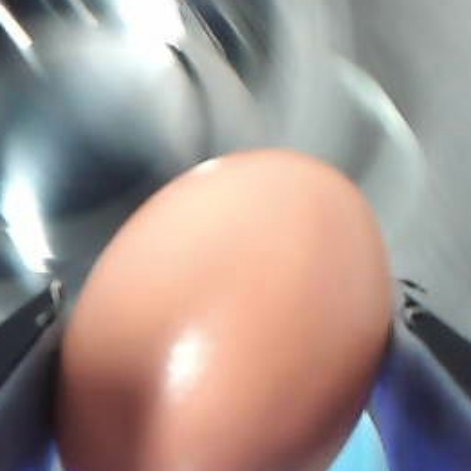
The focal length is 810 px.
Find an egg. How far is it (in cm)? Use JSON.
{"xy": [226, 338], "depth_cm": 9.6}
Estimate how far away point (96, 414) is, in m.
0.101
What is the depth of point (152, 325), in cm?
9.9
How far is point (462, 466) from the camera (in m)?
0.093
